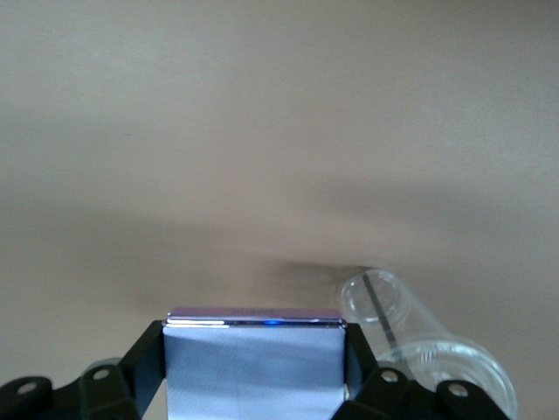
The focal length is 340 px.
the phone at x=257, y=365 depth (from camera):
13.6 centimetres
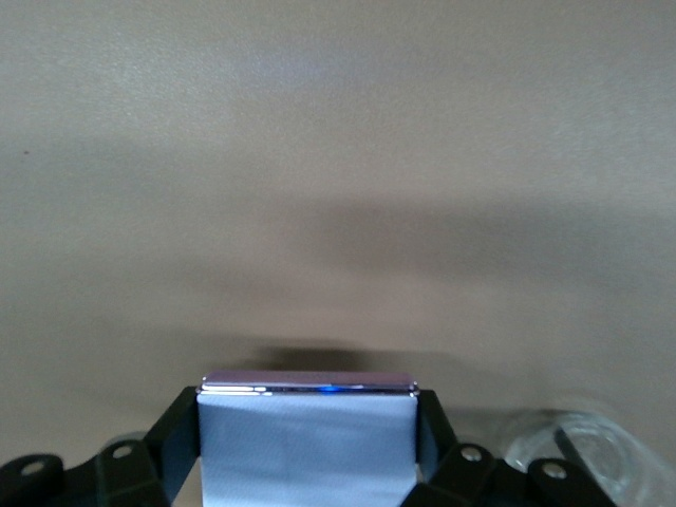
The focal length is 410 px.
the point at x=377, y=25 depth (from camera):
14.5 centimetres
